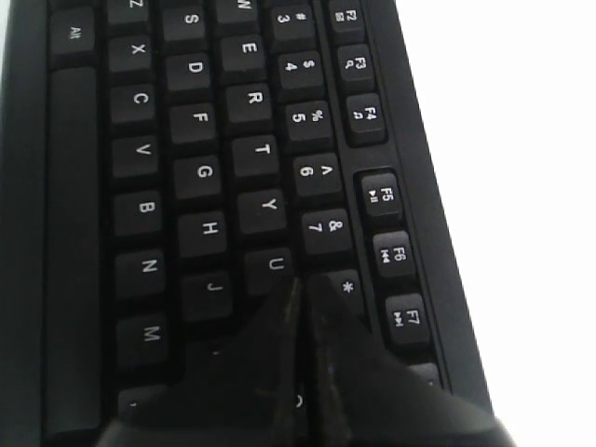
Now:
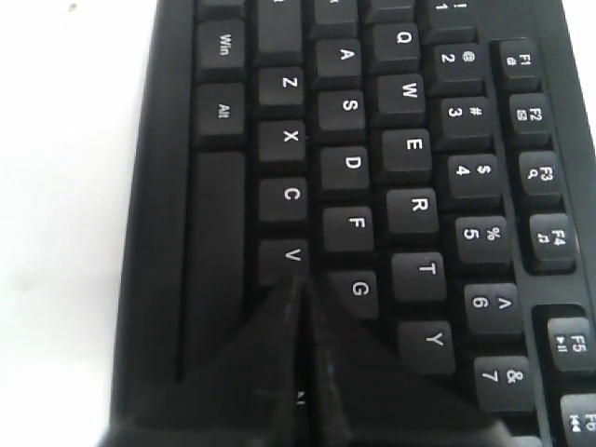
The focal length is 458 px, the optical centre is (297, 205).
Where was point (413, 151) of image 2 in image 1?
[248, 54]
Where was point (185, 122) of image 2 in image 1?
[42, 46]
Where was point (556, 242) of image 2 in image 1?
[368, 117]
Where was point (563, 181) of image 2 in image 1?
[377, 69]
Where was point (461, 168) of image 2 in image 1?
[289, 64]
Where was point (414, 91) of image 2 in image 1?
[248, 4]
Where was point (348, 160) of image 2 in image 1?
[191, 66]
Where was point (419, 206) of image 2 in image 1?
[254, 99]
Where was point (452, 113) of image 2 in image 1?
[281, 20]
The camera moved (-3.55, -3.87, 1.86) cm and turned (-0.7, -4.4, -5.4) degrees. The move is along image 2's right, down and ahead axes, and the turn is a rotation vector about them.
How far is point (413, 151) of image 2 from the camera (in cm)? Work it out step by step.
In image 1: (248, 54)
Lens distortion: small
Corrected for the turn = (248, 54) rotated by (0.7, 4.4, 5.4) degrees = (298, 46)
Parallax in x = 298 - 413 = -115 px
Pixels from centre = 298 - 297 = 1 px
Depth = (focal length * move right - pixels from centre * move ahead) / parallax = (458 * (-3.55) - 1 * 1.86) / (-115) = (-1625.9 - 1.86) / (-115) = -1627.76 / (-115) = 14.2 cm
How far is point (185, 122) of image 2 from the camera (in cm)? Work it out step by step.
In image 1: (42, 46)
Lens distortion: small
Corrected for the turn = (42, 46) rotated by (0.7, 4.4, 5.4) degrees = (101, 25)
Parallax in y = 25 - 122 = -97 px
Pixels from centre = 25 - 205 = -180 px
Depth = (focal length * move down - pixels from centre * move ahead) / parallax = (458 * (-3.87) - (-180) * 1.86) / (-97) = (-1772.46 - (-334.8)) / (-97) = -1437.66 / (-97) = 14.8 cm
